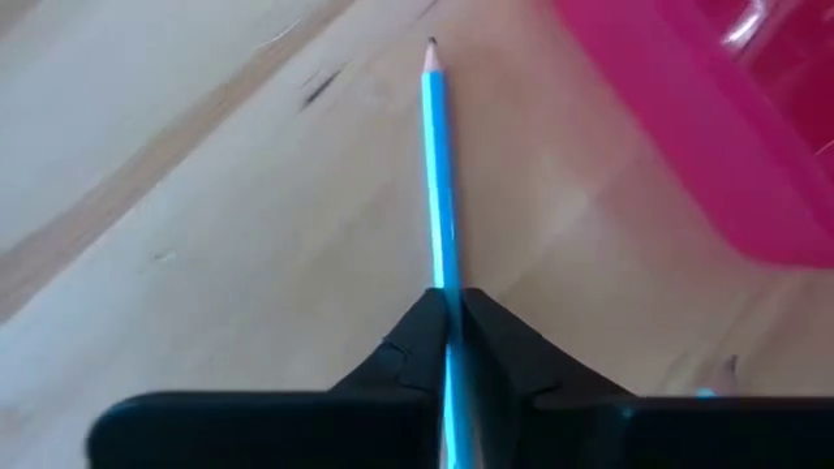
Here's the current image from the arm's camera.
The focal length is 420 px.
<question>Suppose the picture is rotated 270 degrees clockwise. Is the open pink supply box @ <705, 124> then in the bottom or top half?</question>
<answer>top</answer>
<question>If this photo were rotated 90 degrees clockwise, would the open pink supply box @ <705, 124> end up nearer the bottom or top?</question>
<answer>bottom</answer>
